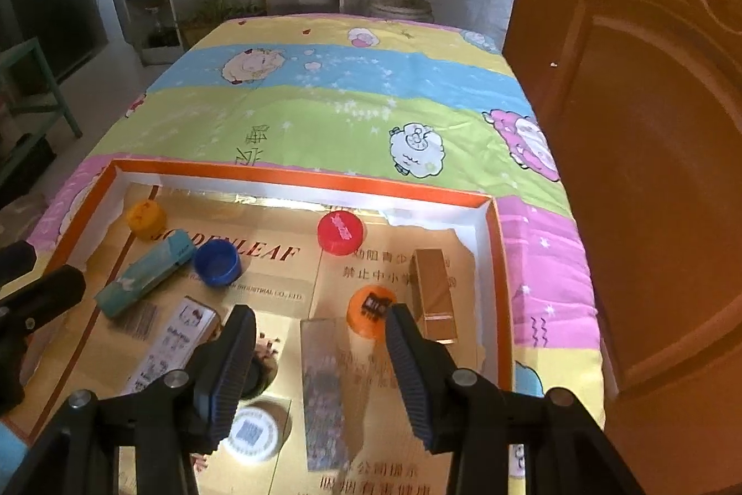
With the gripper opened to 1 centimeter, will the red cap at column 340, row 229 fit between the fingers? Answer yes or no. no
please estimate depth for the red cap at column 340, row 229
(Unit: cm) about 21.8 centimeters
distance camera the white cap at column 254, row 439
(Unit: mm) about 139 millimeters
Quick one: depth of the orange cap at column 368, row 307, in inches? about 7.3 inches
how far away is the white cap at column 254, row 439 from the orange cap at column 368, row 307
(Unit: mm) about 95 millimeters
